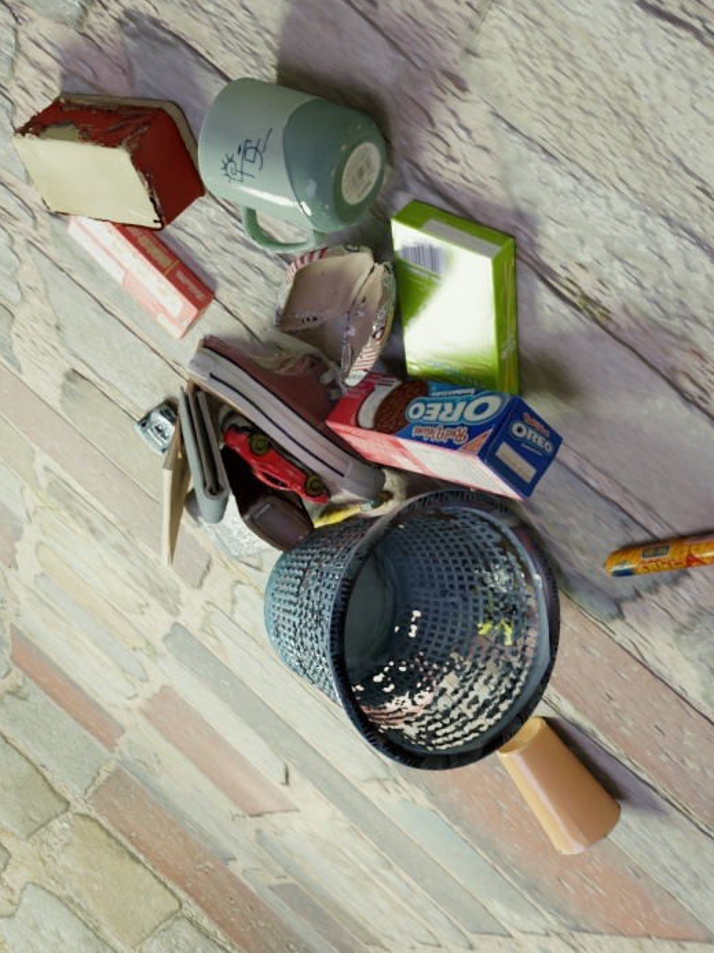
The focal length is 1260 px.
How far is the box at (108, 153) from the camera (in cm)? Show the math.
Edges: (14, 147), (197, 161)
Actual size ≈ 15.2 cm
Size in pixels = sqrt((197 - 14)^2 + (161 - 147)^2) = 184 px
Distance from the camera = focal length * actual size / size in pixels = 1260 * 15.2 / 184 = 104.1 cm
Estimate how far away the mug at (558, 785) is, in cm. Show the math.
Edges: (510, 739), (599, 840)
Actual size ≈ 13.6 cm
Size in pixels = sqrt((599 - 510)^2 + (840 - 739)^2) = 135 px
Distance from the camera = focal length * actual size / size in pixels = 1260 * 13.6 / 135 = 126.9 cm
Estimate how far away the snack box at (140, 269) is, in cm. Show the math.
Edges: (68, 217), (187, 333)
Actual size ≈ 15.4 cm
Size in pixels = sqrt((187 - 68)^2 + (333 - 217)^2) = 166 px
Distance from the camera = focal length * actual size / size in pixels = 1260 * 15.4 / 166 = 116.9 cm
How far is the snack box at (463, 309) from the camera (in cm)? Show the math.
Edges: (449, 212), (455, 384)
Actual size ≈ 12.2 cm
Size in pixels = sqrt((455 - 449)^2 + (384 - 212)^2) = 172 px
Distance from the camera = focal length * actual size / size in pixels = 1260 * 12.2 / 172 = 89.4 cm
